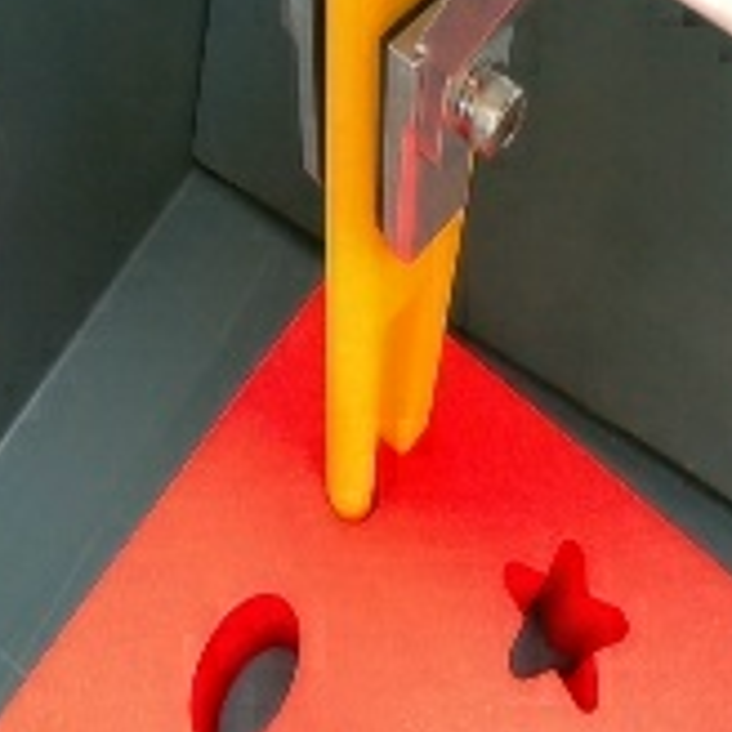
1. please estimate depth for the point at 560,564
Approximately 9.0 inches.
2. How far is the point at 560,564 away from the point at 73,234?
Roughly 8.4 inches in a straight line.
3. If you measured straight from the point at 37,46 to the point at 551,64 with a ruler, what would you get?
approx 7.7 inches
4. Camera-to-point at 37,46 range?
Maybe 10.0 inches.
